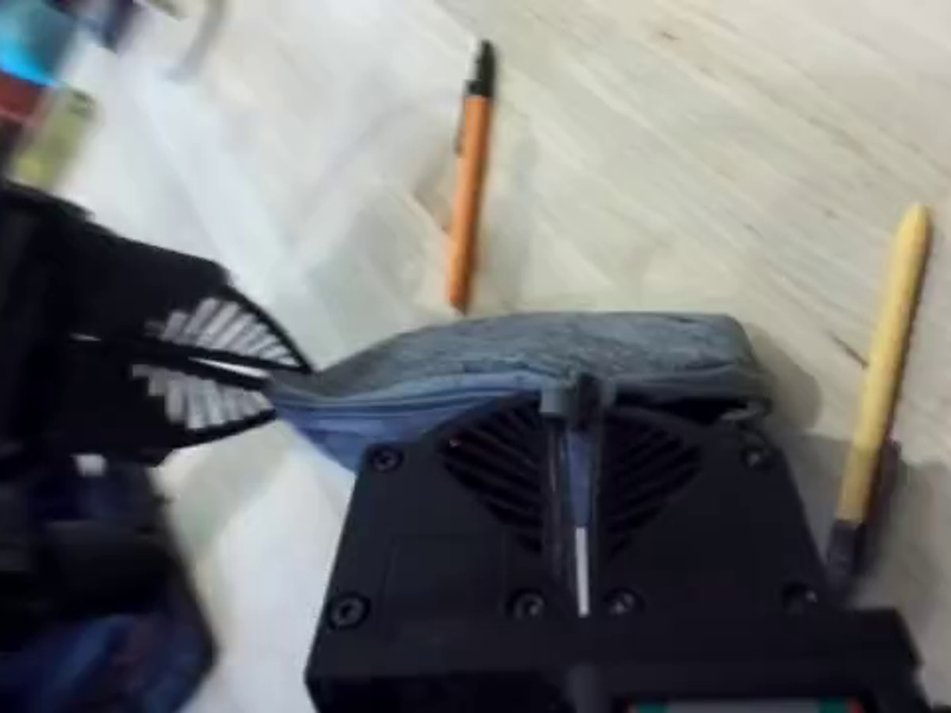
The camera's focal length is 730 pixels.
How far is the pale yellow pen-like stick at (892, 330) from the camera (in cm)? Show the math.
True size ~ 12.6 cm
Edge pixels: (844, 556), (919, 204)
Size in pixels = sqrt((919 - 844)**2 + (556 - 204)**2) = 360 px
Depth = focal length * true size / size in pixels = 730 * 12.6 / 360 = 25.6 cm
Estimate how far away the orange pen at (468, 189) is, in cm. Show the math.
True size ~ 14.6 cm
Edge pixels: (456, 307), (484, 41)
Size in pixels = sqrt((484 - 456)**2 + (307 - 41)**2) = 267 px
Depth = focal length * true size / size in pixels = 730 * 14.6 / 267 = 39.9 cm
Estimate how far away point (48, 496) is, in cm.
53.4
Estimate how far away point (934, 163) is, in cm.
26.0
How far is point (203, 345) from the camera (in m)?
0.30
